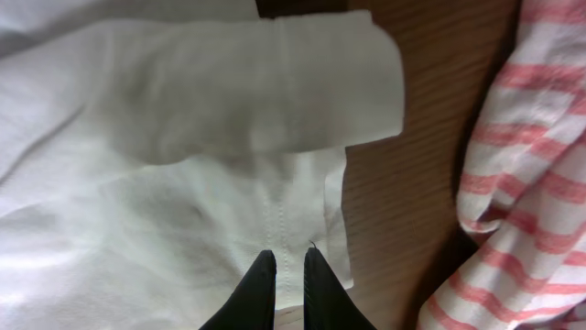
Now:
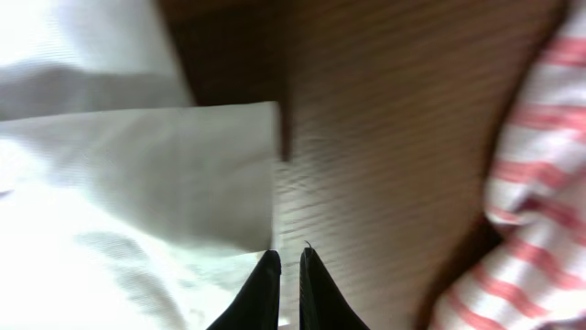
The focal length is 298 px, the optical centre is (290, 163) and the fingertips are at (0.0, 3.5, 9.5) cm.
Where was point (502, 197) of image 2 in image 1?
[471, 208]
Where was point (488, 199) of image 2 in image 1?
[460, 210]
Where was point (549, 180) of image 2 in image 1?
[512, 190]
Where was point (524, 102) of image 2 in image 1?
[483, 120]
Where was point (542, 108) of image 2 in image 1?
[499, 127]
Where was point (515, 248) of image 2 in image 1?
[487, 255]
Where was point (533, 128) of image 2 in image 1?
[492, 145]
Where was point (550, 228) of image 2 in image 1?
[516, 235]
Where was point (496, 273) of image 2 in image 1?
[470, 279]
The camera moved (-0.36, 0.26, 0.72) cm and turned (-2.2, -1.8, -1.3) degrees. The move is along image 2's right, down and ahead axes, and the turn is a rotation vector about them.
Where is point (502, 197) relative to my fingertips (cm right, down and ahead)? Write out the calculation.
Same point in image 1: (471, 208)
Lens distortion: small
Without the rotation = (471, 208) rotated by (2.2, 1.8, 1.3) degrees = (482, 201)
Disparity in x = 482 - 502 = -20 px
Pixels from centre = 482 - 290 = 192 px
Depth = (focal length × move right - pixels from centre × move ahead) / disparity = (298 × (-0.36) - 192 × 0.72) / (-20) = (-107.28 - 138.24) / (-20) = -245.52 / (-20) = 12.3 cm
Right of the camera = (x - centre x) × depth / focal length = (502 - 290) × 12.3 / 298 = 8.8 cm
Down from the camera = (y - centre y) × depth / focal length = (197 - 163) × 12.3 / 298 = 1.4 cm
From the fingertips = (right, down, depth) - fingertips = (8.8, 1.4, 12.3) - (0.0, 3.5, 9.5) = (8.8, -2.1, 2.8) cm
If I closed now, would that point be between the fingertips? no
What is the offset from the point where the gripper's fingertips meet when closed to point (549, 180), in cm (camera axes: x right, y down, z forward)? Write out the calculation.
Same point in image 1: (512, 190)
Lens distortion: small
Without the rotation = (512, 190) rotated by (2.2, 1.8, 1.3) degrees = (526, 184)
Disparity in x = 526 - 549 = -23 px
Pixels from centre = 526 - 290 = 236 px
Depth = (focal length × move right - pixels from centre × move ahead) / disparity = (298 × (-0.36) - 236 × 0.72) / (-23) = (-107.28 - 169.92) / (-23) = -277.2 / (-23) = 12.1 cm
Right of the camera ≈ 10.7 cm
Down from the camera ≈ 0.7 cm
From the fingertips = (right, down, depth) - fingertips = (10.7, 0.7, 12.1) - (0.0, 3.5, 9.5) = (10.7, -2.8, 2.6) cm
If I closed now, would that point be between the fingertips? no
